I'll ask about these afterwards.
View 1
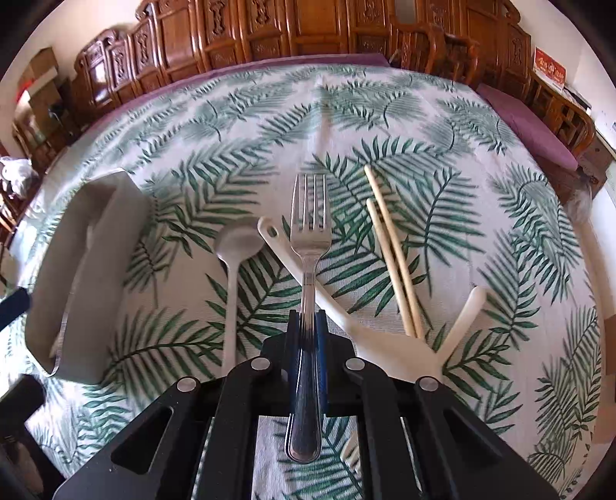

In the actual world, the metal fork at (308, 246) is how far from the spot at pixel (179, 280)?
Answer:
about 10.8 cm
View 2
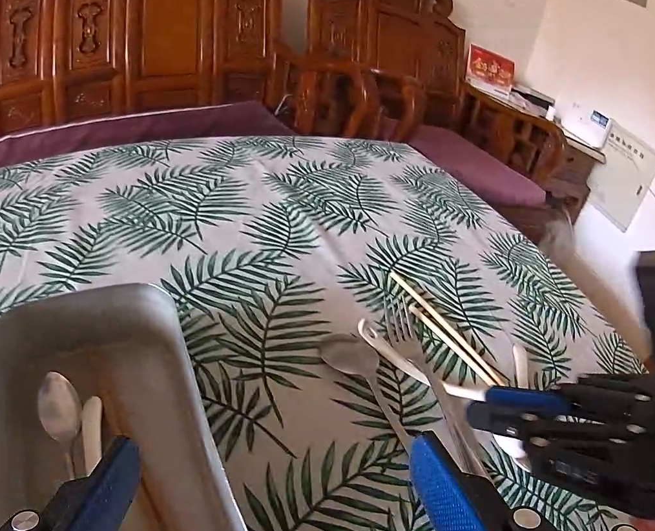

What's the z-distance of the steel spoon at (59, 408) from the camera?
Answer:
about 17.9 cm
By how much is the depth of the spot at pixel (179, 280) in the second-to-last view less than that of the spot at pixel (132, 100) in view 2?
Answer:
85.7 cm
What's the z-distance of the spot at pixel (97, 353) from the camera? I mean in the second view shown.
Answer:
about 23.6 cm
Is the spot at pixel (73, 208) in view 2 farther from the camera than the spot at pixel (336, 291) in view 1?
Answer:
yes
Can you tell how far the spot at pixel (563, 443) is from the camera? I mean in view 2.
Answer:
about 15.3 cm
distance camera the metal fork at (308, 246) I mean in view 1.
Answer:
about 15.1 cm
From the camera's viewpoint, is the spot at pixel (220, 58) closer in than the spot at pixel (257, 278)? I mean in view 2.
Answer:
no
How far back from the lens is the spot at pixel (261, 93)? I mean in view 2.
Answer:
about 121.1 cm
